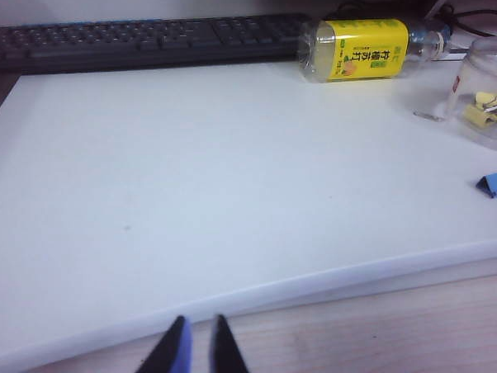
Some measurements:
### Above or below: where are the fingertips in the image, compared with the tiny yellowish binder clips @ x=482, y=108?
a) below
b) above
a

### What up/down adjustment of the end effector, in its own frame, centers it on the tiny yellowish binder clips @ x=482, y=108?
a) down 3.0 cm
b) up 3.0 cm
a

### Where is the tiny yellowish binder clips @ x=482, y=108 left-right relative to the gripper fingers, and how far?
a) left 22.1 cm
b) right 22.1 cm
b

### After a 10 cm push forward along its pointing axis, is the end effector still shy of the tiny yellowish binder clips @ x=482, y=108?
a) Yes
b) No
a

